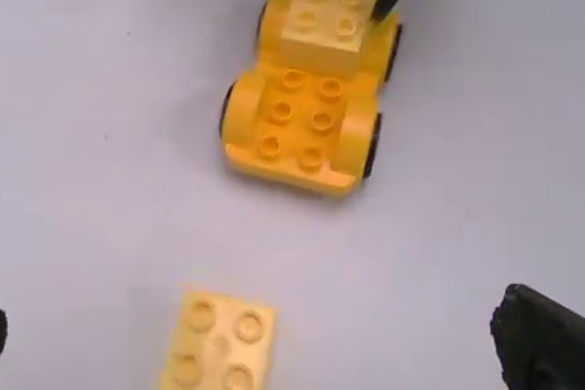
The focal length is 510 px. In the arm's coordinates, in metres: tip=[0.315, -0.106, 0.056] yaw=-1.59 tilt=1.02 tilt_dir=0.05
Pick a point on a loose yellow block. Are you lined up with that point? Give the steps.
Loose yellow block: pixel (213, 361)
Where the gripper would land if it went straight down: (281, 370)
Error right in the picture ≈ -0.020 m
Error up in the picture ≈ 0.000 m
Picture right, in the arm's axes = (cos(yaw), sin(yaw)) = (cos(-1.59), sin(-1.59)) = (-0.019, -1.000)
Picture up, in the arm's axes = (-sin(yaw), cos(yaw)) = (1.000, -0.019)
Move = error right × picture right + error up × picture up = -0.020 × (-0.019, -1.000) + 0.000 × (1.000, -0.019) = (0.000, 0.020) m
Target = tip + move = (0.315, -0.106) + (0.000, 0.020) = (0.315, -0.086) m
Distance to move = √(0.000² + 0.020²) = 0.02000 m
Lined up (within 0.02 m)? 0.02000 ≥ 0.02, so no
